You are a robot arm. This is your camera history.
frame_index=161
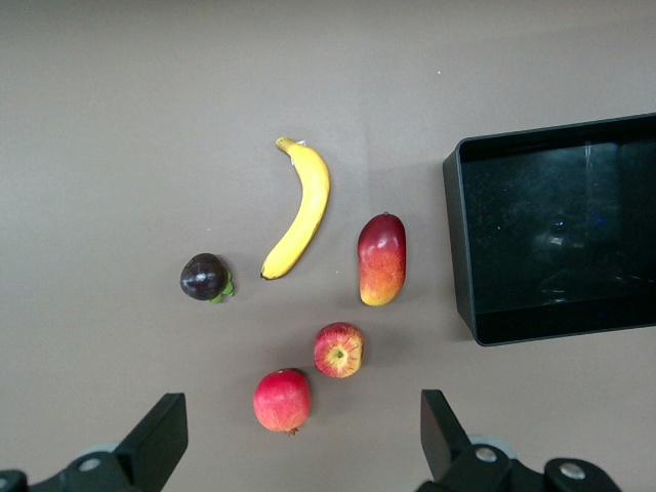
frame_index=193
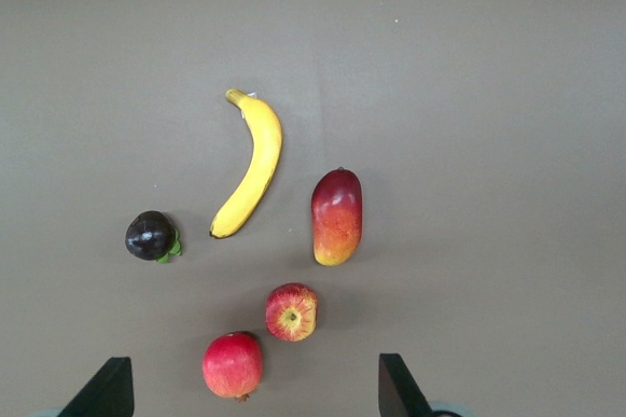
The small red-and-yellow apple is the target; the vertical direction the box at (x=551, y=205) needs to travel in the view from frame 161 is down.
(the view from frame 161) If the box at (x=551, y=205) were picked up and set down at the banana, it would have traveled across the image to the left.
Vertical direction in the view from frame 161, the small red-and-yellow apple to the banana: up.
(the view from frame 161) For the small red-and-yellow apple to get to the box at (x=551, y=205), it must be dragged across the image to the right.
